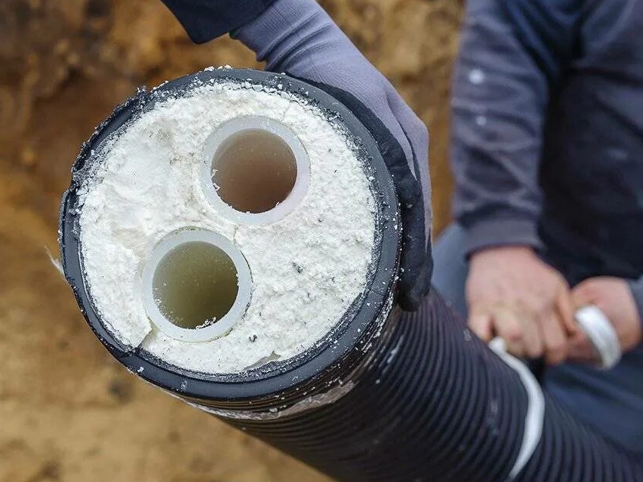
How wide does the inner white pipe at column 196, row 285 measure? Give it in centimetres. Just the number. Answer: 6.2
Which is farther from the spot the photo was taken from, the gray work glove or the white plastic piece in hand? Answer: white plastic piece in hand
